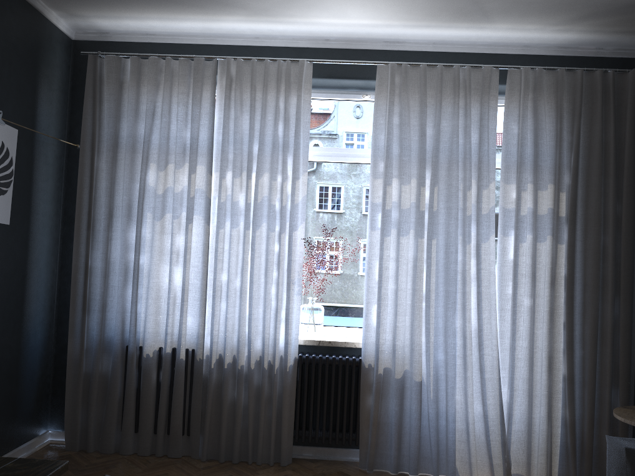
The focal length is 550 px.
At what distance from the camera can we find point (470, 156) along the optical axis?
374cm

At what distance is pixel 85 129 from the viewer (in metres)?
3.90

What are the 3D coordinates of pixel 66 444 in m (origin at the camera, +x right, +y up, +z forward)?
(-1.73, -1.42, 3.79)

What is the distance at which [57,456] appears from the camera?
3.69 metres

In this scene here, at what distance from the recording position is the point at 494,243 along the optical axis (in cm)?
376

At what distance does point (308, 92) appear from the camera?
386 cm

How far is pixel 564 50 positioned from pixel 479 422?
2.67 metres

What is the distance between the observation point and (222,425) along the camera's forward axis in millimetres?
3714

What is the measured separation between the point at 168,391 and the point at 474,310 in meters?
2.16

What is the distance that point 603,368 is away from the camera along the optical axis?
3.67m

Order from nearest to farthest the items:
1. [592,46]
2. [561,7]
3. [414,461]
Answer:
[561,7] < [414,461] < [592,46]

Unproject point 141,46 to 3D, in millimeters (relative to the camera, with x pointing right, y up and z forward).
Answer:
(-1298, 1412, 4105)

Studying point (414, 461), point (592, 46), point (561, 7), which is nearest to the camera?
point (561, 7)

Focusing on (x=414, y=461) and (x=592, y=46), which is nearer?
(x=414, y=461)

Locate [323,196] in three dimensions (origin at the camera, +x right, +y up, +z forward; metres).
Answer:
(0.04, 0.32, 4.21)

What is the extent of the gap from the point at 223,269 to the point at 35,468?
2262mm

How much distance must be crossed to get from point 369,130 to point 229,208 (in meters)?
1.24

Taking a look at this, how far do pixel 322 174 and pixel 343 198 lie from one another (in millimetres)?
237

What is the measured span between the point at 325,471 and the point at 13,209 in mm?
2613

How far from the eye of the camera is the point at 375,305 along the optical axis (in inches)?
148

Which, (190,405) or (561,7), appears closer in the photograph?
(561,7)

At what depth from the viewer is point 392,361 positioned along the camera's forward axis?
12.2 ft

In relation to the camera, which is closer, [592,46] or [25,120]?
[25,120]
